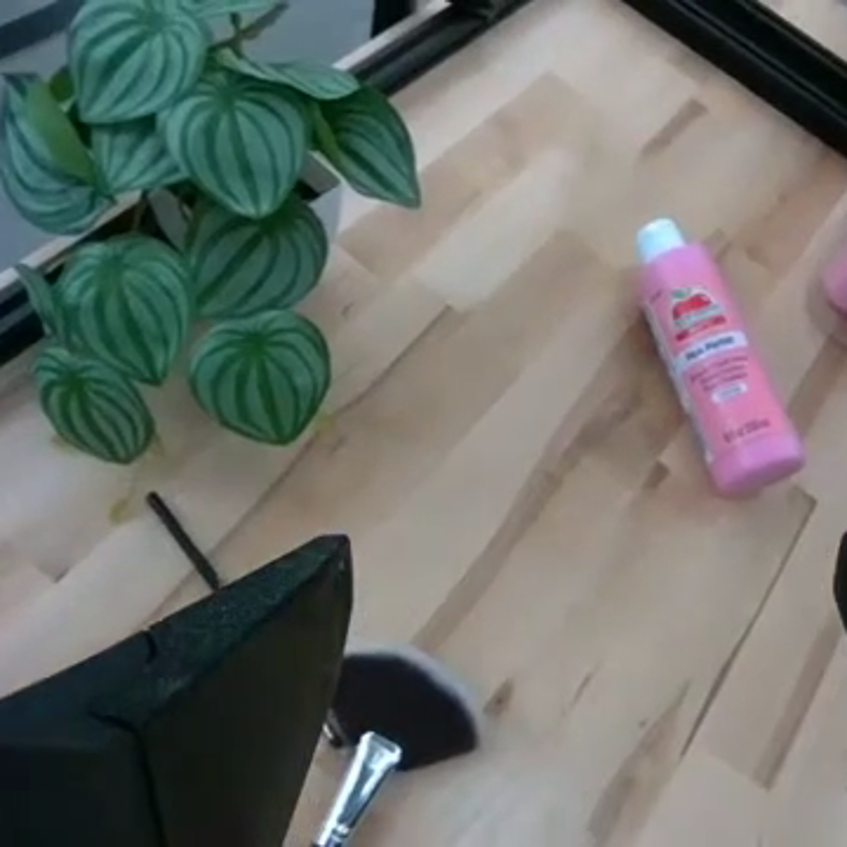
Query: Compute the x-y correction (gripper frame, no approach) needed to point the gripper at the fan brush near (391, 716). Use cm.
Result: 6.7 left; 16.5 down
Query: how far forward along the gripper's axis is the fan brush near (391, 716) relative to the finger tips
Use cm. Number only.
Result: 16.1
